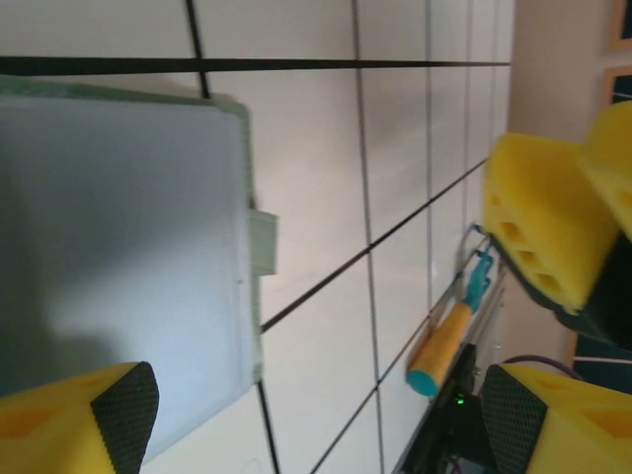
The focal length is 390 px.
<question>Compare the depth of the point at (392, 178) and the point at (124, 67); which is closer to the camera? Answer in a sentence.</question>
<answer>Looking at the point at (392, 178) and the point at (124, 67), the camera sits closer to the point at (124, 67).</answer>
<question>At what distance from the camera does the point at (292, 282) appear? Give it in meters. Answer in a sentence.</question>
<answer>Measured from the camera, the point at (292, 282) is 0.173m away.</answer>
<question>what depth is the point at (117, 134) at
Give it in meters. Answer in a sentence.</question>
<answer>In this image, the depth of the point at (117, 134) is roughly 0.093m.</answer>
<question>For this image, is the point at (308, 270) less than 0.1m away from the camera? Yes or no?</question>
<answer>No.</answer>
